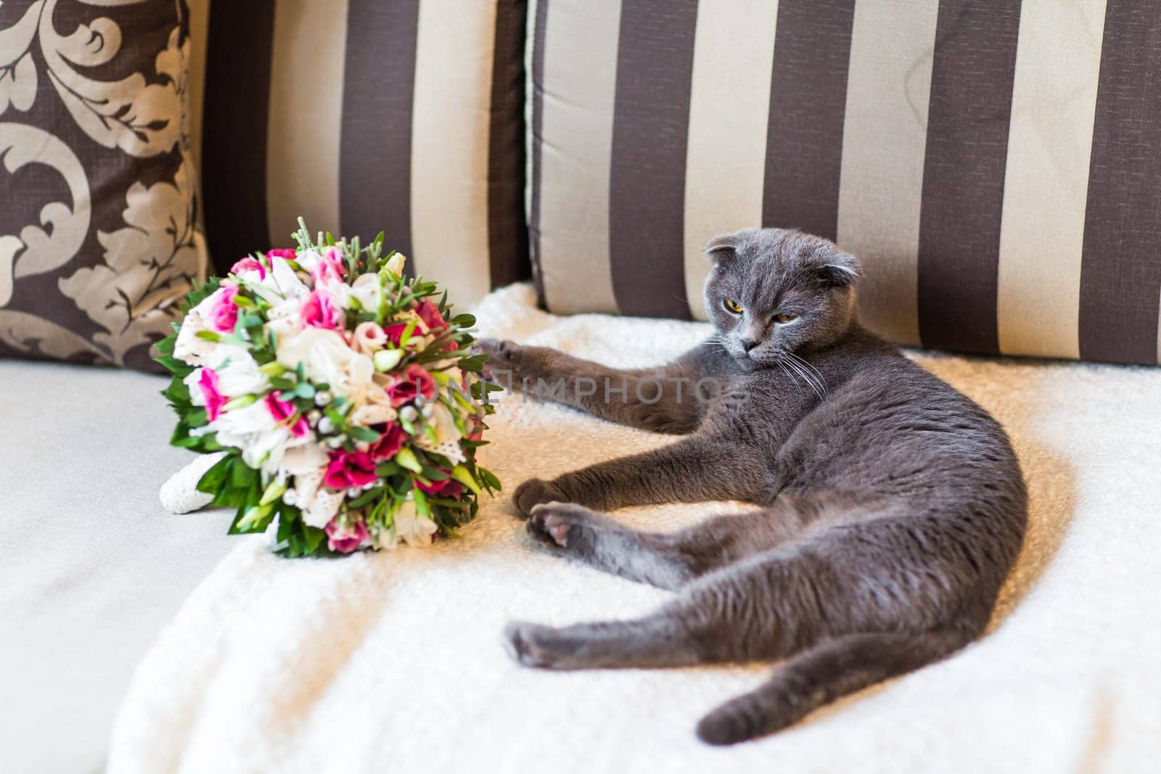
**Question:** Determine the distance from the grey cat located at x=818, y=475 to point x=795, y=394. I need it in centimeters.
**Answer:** 10.0 cm

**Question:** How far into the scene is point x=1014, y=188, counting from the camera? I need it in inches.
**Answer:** 47.6 in

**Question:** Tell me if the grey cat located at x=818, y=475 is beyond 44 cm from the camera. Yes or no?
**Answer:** yes

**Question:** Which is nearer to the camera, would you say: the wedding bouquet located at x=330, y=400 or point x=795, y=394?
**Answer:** the wedding bouquet located at x=330, y=400

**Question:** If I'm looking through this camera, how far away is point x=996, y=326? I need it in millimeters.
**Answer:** 1260 mm

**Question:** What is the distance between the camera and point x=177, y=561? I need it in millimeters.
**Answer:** 1023 mm

